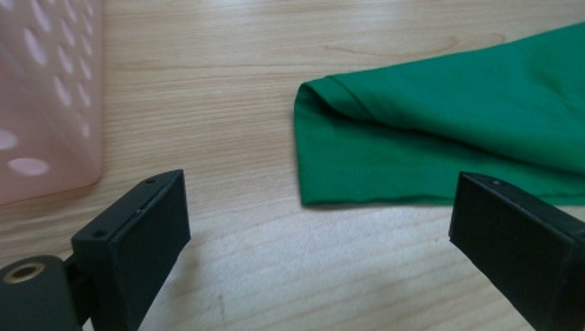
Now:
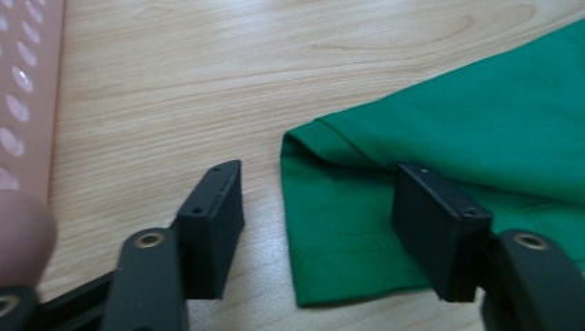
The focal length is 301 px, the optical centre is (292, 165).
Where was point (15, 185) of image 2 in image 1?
[87, 130]
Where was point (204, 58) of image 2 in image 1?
[232, 46]
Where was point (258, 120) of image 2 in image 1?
[280, 102]
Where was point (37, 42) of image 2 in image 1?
[91, 14]
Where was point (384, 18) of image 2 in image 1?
[384, 30]
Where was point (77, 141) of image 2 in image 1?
[122, 104]
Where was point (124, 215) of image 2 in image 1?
[168, 168]
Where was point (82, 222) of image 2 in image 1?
[130, 171]
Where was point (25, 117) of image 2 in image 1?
[89, 77]
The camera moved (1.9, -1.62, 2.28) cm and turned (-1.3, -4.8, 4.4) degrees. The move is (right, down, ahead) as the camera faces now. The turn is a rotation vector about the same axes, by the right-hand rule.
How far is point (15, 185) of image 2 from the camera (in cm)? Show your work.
Match in image 1: (87, 130)
Lens distortion: small
Without the rotation = (87, 130) rotated by (1.3, 4.8, -4.4) degrees = (119, 139)
Parallax in x = 119 - 15 = 104 px
Pixels from centre = 119 - 292 = -173 px
Depth = (focal length · move right - pixels from centre · move ahead) / parallax = (301 · 1.9 - (-173) · 2.28) / 104 = (571.9 - (-394.44)) / 104 = 966.34 / 104 = 9.3 cm
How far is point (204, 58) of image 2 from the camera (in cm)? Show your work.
Match in image 1: (232, 46)
Lens distortion: small
Without the rotation = (232, 46) rotated by (1.3, 4.8, -4.4) degrees = (248, 44)
Parallax in x = 248 - 204 = 44 px
Pixels from centre = 248 - 292 = -44 px
Depth = (focal length · move right - pixels from centre · move ahead) / parallax = (301 · 1.9 - (-44) · 2.28) / 44 = (571.9 - (-100.32)) / 44 = 672.22 / 44 = 15.3 cm
